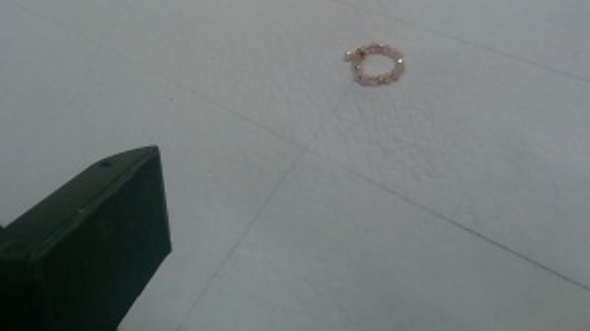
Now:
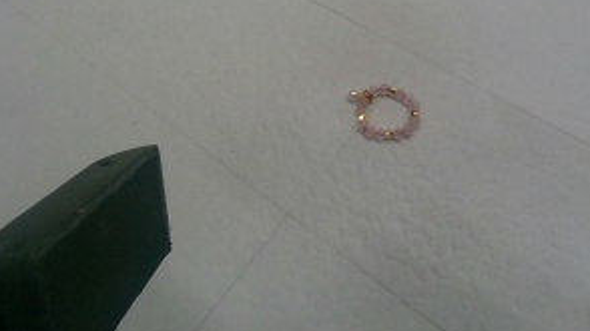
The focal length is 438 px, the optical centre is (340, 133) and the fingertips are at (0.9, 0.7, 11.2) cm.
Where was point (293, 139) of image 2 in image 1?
[303, 93]
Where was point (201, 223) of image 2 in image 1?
[234, 164]
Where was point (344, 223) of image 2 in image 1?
[350, 149]
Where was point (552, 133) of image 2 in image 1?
[513, 61]
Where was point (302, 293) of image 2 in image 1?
[321, 204]
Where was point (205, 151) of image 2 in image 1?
[232, 111]
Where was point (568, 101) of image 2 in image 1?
[524, 37]
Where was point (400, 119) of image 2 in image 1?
[388, 67]
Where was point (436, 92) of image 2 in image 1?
[416, 44]
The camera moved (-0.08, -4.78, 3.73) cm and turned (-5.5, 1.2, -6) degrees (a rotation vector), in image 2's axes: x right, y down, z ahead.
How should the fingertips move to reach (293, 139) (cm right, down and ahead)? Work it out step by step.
Same point in image 1: (303, 93)
Lens distortion: small
Without the rotation = (303, 93) rotated by (5.5, -1.2, 6) degrees = (300, 46)
Disparity in y = 46 - 139 = -93 px
Pixels from centre = 46 - 133 = -87 px
Depth = (focal length * move down - pixels from centre * move ahead) / disparity = (438 * (-4.78) - (-87) * 3.73) / (-93) = (-2093.64 - (-324.51)) / (-93) = -1769.13 / (-93) = 19.0 cm
Right of the camera = (x - centre x) * depth / focal length = (293 - 340) * 19.0 / 438 = -2.0 cm
Down from the camera = (y - centre y) * depth / focal length = (139 - 133) * 19.0 / 438 = 0.3 cm
Offset = (right, down, depth) - fingertips = (-2.0, 0.3, 19.0) - (0.9, 0.7, 11.2) = (-2.9, -0.4, 7.8) cm
Between the fingers? no
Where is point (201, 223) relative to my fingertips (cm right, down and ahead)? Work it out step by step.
Same point in image 1: (234, 164)
Lens distortion: small
Without the rotation = (234, 164) rotated by (5.5, -1.2, 6) degrees = (224, 110)
Disparity in y = 110 - 223 = -113 px
Pixels from centre = 110 - 133 = -23 px
Depth = (focal length * move down - pixels from centre * move ahead) / disparity = (438 * (-4.78) - (-23) * 3.73) / (-113) = (-2093.64 - (-85.79)) / (-113) = -2007.85 / (-113) = 17.8 cm
Right of the camera = (x - centre x) * depth / focal length = (201 - 340) * 17.8 / 438 = -5.6 cm
Down from the camera = (y - centre y) * depth / focal length = (223 - 133) * 17.8 / 438 = 3.7 cm
Offset = (right, down, depth) - fingertips = (-5.6, 3.7, 17.8) - (0.9, 0.7, 11.2) = (-6.5, 3.0, 6.6) cm
Between the fingers? no
